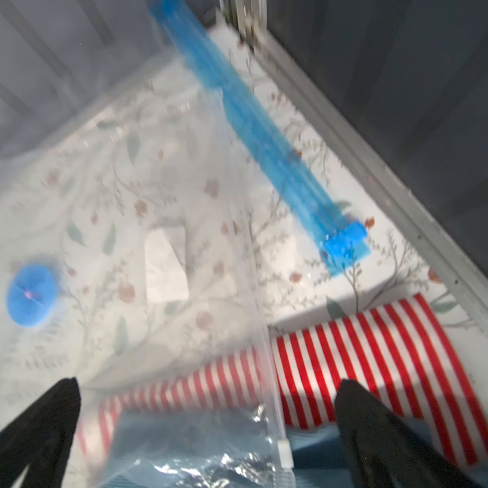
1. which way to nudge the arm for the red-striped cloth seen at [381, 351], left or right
For the red-striped cloth seen at [381, 351], it's right.
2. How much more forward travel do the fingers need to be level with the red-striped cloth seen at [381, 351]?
67 mm along the approach axis.
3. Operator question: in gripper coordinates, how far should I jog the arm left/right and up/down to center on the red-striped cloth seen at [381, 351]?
It's 110 mm to the right and 51 mm down in the gripper's frame.
